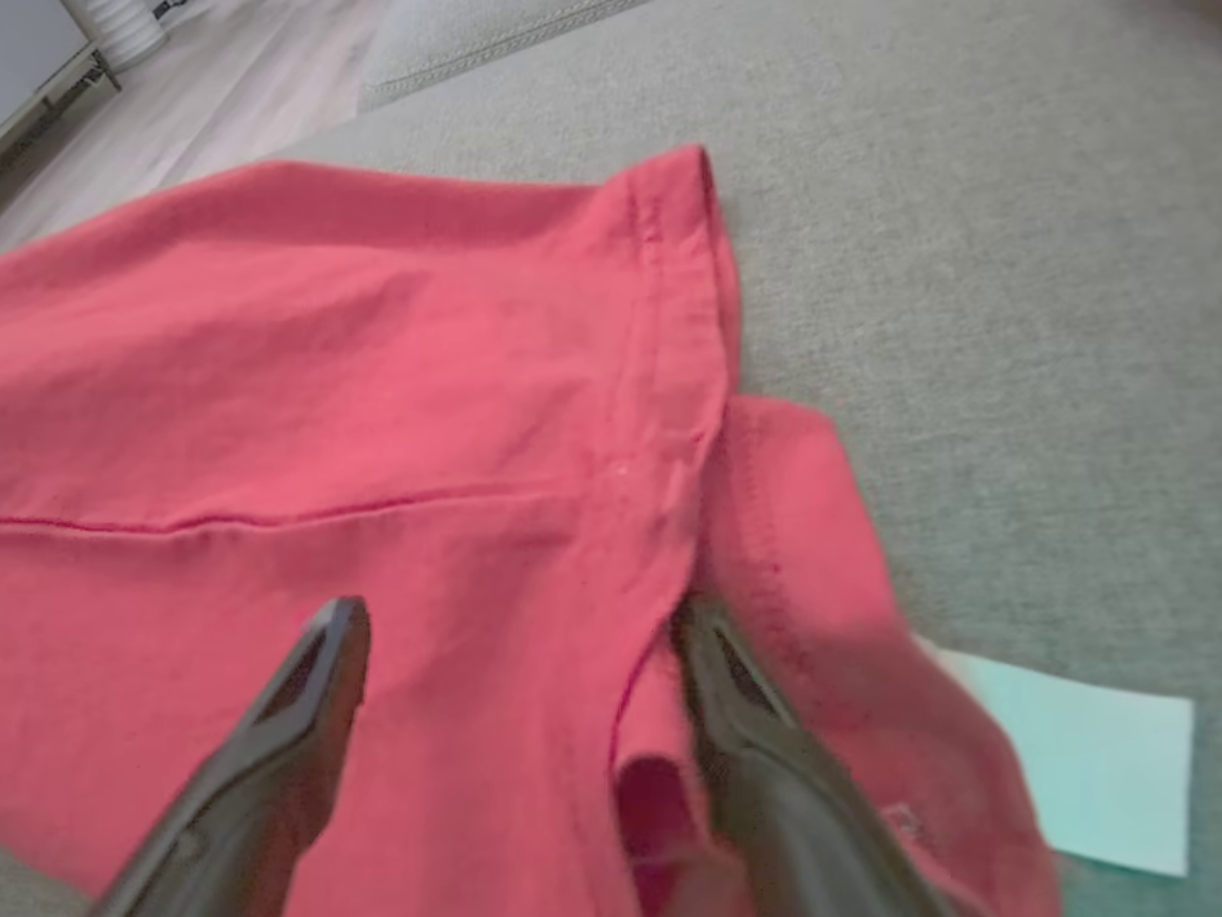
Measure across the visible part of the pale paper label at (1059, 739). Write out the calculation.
True span ≈ 2.3 cm
Opposite edges: (1040, 827), (1073, 680)
Apparent span = √((1073 − 1040)² + (827 − 680)²) = 151 px
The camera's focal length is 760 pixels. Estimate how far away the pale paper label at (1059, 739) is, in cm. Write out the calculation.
Depth = focal length × true span ÷ apparent span = 760 × 2.3 ÷ 151 = 11.6 cm
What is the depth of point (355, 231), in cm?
20.2
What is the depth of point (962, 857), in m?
0.103
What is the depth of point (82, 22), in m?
2.457
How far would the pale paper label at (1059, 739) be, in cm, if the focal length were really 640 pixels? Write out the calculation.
Depth = focal length × true span ÷ apparent span = 640 × 2.3 ÷ 151 = 9.7 cm
